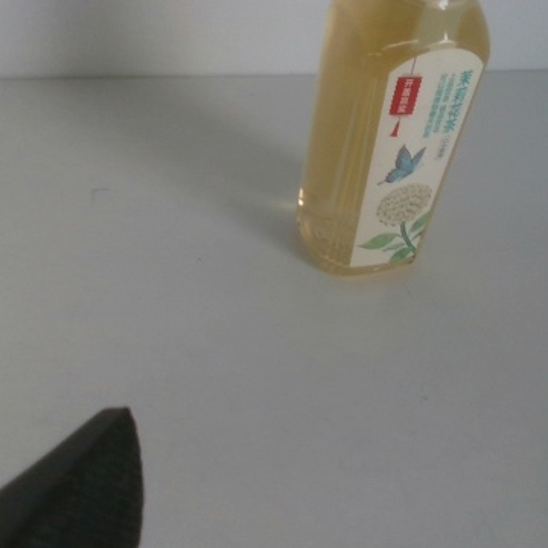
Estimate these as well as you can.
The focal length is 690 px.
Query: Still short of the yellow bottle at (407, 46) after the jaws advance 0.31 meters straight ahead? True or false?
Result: false
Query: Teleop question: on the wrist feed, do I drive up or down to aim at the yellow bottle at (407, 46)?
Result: up
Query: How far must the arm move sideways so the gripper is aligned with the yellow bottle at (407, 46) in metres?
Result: right by 0.025 meters
